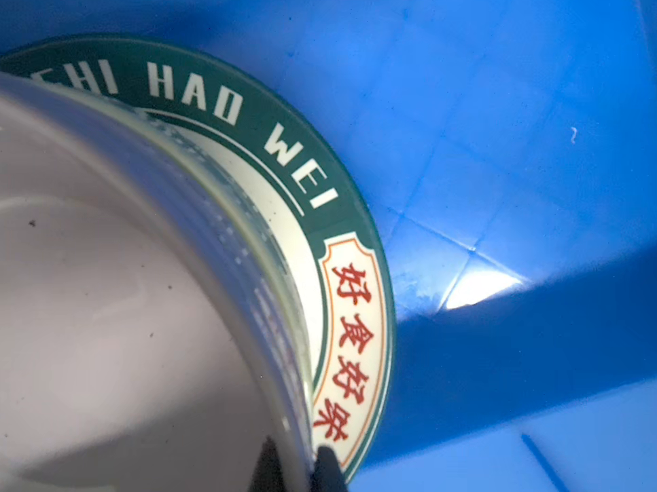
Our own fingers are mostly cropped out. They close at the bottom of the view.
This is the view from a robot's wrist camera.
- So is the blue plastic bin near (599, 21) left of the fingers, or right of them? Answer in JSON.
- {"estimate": "right"}
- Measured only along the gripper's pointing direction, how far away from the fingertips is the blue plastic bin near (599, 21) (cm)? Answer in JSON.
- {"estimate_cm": 13.9}
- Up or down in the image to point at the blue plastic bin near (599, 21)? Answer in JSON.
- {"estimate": "up"}
